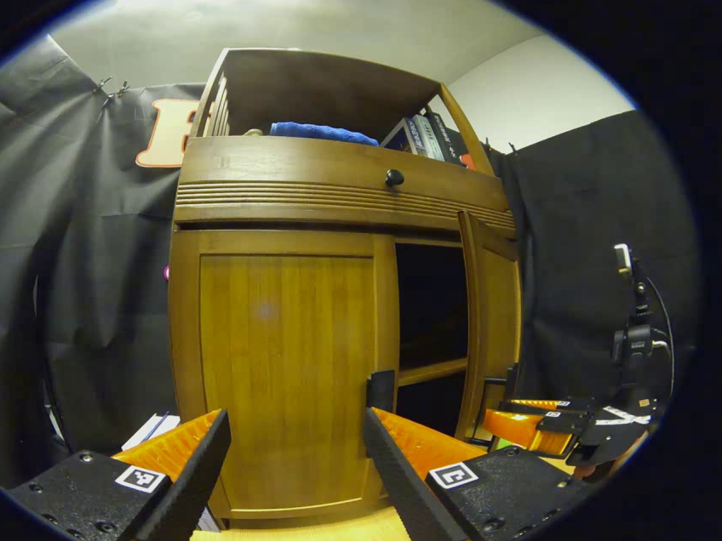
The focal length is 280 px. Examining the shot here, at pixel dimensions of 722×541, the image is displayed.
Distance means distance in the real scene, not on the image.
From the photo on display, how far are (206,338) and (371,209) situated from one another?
0.26 metres

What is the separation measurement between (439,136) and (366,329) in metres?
0.54

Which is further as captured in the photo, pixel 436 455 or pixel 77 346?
pixel 77 346

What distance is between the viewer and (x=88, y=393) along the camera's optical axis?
0.980ft

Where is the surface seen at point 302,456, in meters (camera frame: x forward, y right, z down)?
(0.254, -0.055, 0.256)

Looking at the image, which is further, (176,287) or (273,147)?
(273,147)

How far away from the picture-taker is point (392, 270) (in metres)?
0.33

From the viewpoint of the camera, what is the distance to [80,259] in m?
0.35

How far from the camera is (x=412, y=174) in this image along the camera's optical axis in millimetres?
384

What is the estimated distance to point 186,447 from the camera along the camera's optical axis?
77 millimetres

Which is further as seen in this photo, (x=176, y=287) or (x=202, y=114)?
(x=202, y=114)

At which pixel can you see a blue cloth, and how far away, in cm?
[321, 132], 36.0 cm

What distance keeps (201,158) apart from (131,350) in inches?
20.91

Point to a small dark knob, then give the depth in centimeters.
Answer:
(395,178), 34.2 centimeters

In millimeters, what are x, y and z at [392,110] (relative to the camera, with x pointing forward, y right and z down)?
(661, 125, -521)

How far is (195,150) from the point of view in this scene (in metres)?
0.27

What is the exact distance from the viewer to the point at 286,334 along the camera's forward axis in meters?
0.27

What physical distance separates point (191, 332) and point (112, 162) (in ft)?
2.15

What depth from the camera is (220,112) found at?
0.45 meters

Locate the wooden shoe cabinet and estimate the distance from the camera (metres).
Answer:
[338,333], 0.295 metres
